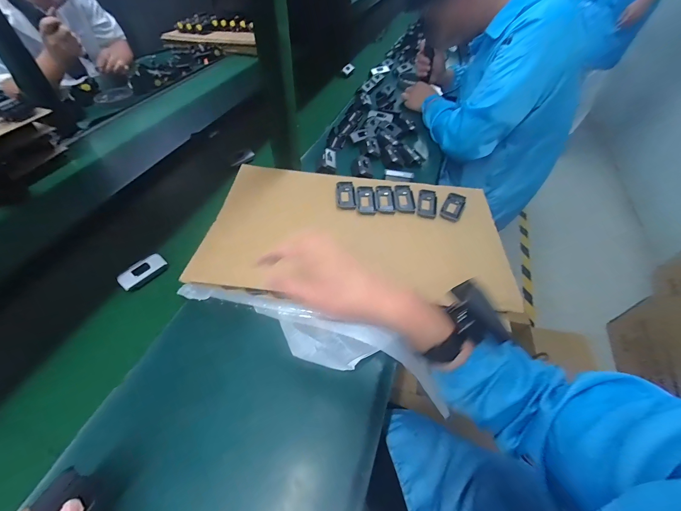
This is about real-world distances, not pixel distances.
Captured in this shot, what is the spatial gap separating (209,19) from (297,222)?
1.402 meters

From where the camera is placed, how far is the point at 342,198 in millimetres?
594

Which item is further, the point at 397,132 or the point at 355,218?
the point at 397,132

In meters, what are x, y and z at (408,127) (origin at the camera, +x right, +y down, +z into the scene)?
(0.193, -0.367, 0.854)

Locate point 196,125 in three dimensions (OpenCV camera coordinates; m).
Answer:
(-0.415, -0.373, 0.856)

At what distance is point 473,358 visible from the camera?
320 mm

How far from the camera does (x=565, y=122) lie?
0.803 metres

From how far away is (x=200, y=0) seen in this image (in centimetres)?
156.1

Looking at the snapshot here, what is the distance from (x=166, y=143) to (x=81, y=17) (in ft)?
2.511

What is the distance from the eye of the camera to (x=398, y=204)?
0.587 m

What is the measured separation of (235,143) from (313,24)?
1.193 metres

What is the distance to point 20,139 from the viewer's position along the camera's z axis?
72.9 cm

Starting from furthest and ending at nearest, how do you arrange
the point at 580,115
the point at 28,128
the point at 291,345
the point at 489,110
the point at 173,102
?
the point at 580,115 > the point at 173,102 > the point at 28,128 > the point at 489,110 > the point at 291,345

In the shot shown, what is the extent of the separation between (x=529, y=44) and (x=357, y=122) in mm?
430

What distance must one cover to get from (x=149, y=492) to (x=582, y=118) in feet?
6.655

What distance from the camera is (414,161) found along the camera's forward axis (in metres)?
0.755

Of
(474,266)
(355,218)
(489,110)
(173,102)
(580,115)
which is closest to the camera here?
(474,266)

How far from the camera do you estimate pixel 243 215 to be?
56.3 cm

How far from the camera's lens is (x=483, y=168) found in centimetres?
84.1

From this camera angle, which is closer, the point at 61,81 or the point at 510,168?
the point at 510,168

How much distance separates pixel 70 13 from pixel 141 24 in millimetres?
751

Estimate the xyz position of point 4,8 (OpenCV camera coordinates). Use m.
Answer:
(-1.028, -0.758, 0.911)

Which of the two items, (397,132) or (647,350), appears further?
(647,350)
